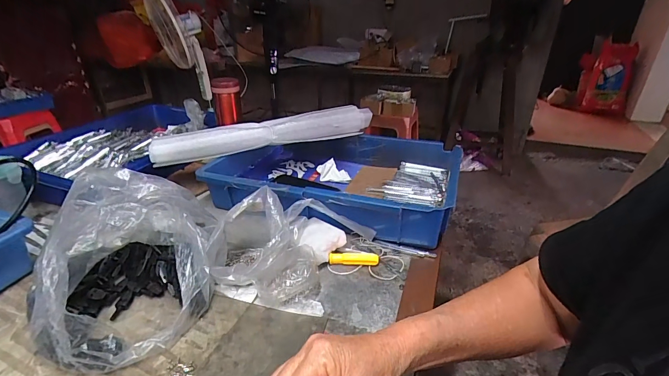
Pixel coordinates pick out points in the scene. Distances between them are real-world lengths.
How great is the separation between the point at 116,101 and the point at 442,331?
9.107 feet

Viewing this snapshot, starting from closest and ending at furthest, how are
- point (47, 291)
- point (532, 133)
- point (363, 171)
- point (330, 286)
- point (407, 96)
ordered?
point (47, 291), point (330, 286), point (363, 171), point (407, 96), point (532, 133)

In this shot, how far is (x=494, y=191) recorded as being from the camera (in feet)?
5.83

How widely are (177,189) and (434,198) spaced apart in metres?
0.41

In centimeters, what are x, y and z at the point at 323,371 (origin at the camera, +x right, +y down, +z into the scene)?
(-0.8, 13.7, 25.2)

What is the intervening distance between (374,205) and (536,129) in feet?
7.04

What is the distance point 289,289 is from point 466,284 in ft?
3.42

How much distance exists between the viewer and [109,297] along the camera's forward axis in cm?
41.7

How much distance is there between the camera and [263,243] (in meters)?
0.52

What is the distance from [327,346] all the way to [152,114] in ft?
2.77

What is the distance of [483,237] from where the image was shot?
1.48 metres

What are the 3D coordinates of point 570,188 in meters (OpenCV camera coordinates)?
(1.237, 0.001, 1.778)

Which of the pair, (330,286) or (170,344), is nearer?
(170,344)

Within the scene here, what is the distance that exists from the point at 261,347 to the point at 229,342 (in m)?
0.04

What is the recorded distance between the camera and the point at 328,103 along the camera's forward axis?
7.963 feet

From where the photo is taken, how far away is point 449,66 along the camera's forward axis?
1.63 metres

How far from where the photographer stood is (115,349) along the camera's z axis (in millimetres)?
340

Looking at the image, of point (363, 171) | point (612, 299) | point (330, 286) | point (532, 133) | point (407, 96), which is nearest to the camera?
point (612, 299)

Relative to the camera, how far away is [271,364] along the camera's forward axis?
0.34 metres

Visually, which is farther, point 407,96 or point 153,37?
point 153,37

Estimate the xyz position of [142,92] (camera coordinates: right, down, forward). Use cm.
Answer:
(-141.4, -70.4, 249.7)

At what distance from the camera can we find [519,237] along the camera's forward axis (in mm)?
1460

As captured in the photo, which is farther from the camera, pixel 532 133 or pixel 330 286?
pixel 532 133
